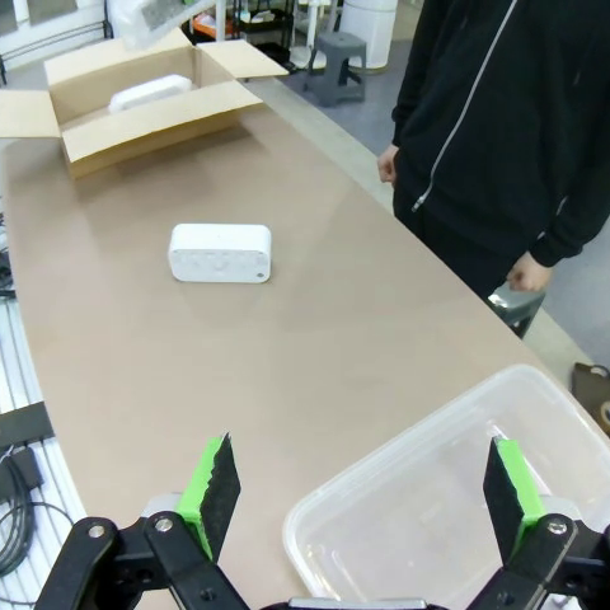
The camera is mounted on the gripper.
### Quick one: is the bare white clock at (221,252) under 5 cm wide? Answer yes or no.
No.

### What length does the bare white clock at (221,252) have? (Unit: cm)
13.7

